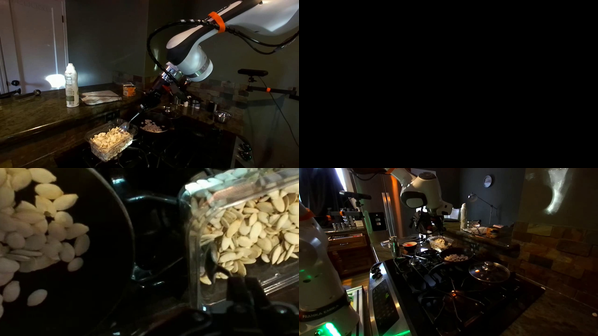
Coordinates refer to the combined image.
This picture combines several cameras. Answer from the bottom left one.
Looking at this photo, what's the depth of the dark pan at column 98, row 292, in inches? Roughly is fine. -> It's about 11 in away.
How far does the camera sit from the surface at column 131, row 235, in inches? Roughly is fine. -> That's 9 in.
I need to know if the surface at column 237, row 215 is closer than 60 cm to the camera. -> Yes
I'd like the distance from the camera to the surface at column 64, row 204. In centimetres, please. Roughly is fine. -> It's about 24 cm away.
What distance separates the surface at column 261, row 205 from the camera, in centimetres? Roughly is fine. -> Around 29 cm.
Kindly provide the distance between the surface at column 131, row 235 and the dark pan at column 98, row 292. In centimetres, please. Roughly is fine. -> Roughly 7 cm in a straight line.
